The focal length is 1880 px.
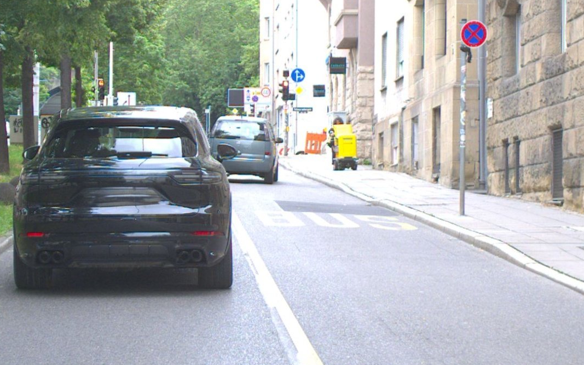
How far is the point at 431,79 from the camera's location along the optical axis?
160 feet

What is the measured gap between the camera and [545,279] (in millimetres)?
18810

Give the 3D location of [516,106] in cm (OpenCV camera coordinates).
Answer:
(425, -143, 3585)

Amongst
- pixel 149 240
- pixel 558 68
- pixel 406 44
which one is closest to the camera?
pixel 149 240

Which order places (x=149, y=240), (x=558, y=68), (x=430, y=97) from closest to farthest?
1. (x=149, y=240)
2. (x=558, y=68)
3. (x=430, y=97)

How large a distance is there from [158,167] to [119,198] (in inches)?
17.4

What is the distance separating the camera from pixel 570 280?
61.8ft

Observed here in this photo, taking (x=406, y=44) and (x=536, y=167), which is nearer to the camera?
(x=536, y=167)

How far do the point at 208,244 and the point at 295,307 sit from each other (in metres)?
0.90

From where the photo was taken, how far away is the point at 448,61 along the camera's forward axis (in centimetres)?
4589

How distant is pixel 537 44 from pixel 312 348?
2124 cm

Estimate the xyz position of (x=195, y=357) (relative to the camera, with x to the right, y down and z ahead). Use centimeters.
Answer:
(-65, 117, 1261)

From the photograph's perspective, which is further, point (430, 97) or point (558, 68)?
point (430, 97)

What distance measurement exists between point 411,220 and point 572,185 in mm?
3611

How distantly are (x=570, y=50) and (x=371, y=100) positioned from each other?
3354cm

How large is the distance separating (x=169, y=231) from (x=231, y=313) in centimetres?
93

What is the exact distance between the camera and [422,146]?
4995 centimetres

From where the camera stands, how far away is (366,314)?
1521cm

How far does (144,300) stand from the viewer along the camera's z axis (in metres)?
16.2

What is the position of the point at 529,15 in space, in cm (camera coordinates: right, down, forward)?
(448, -313, 3578)

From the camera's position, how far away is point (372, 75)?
2563 inches

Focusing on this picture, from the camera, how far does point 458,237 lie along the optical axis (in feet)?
82.5
